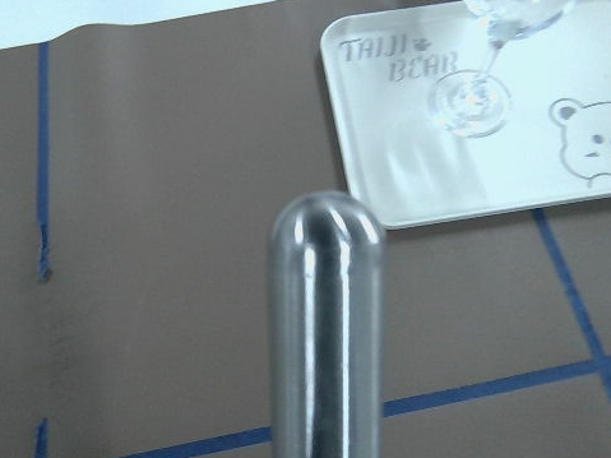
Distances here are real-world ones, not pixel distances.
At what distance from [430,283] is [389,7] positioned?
0.932ft

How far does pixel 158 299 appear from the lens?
0.454 m

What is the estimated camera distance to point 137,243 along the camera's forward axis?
47.5 cm

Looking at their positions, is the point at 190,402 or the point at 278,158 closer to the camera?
the point at 190,402

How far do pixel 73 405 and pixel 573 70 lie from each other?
19.92 inches

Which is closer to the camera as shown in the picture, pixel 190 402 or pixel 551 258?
pixel 190 402

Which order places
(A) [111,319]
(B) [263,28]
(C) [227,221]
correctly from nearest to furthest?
(A) [111,319]
(C) [227,221]
(B) [263,28]

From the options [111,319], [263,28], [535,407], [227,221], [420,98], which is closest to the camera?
[535,407]

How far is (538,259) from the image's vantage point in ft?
1.536

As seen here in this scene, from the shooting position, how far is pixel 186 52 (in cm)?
55.9

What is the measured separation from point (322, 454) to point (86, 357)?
38.0 centimetres

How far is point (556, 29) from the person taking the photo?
56.7cm

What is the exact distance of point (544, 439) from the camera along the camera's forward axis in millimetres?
411

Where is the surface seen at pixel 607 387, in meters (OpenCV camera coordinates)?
(0.213, 0.111, 0.426)

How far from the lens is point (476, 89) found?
530 mm

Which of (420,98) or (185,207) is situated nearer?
(185,207)

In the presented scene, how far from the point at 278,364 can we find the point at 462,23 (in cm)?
54.2

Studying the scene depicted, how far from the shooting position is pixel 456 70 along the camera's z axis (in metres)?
0.545

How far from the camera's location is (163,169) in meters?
0.505

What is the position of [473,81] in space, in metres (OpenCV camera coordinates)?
(0.150, -0.132, 0.535)

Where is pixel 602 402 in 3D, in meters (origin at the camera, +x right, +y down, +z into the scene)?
(0.207, 0.121, 0.421)

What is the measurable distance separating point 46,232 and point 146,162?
0.328 ft

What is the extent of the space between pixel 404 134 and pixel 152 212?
0.226 m
